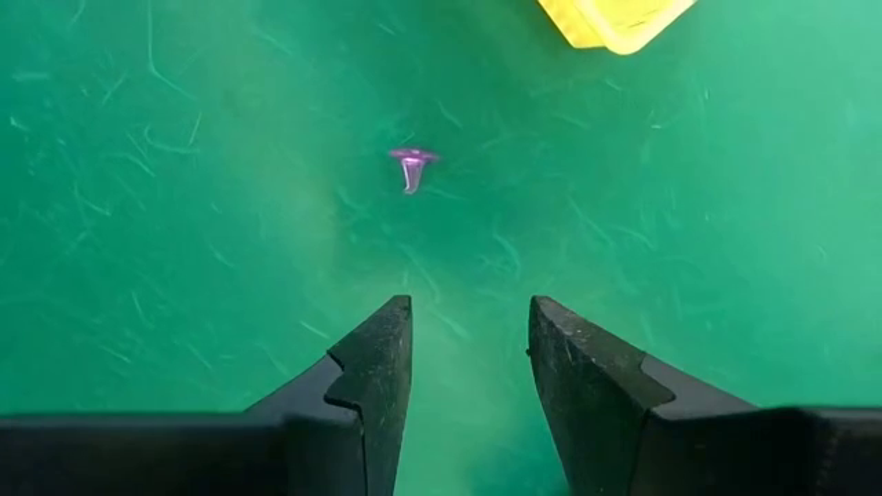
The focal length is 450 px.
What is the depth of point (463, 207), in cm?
22.8
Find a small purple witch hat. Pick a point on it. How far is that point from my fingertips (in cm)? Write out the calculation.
Where the fingertips would meet: pixel (484, 322), depth ≈ 10.9 cm
Small purple witch hat: pixel (411, 166), depth ≈ 22.3 cm
Ahead = object depth − fingertip depth = 22.3 − 10.9 = 11.4 cm
Right of the fingertips ≈ -2.5 cm
Down from the fingertips ≈ -5.8 cm
Total distance = √(ahead² + right² + down²) = √(11.4² + (-2.5)² + (-5.8)²) = 13.0 cm
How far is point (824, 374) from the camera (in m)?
0.246
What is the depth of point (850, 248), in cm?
23.6
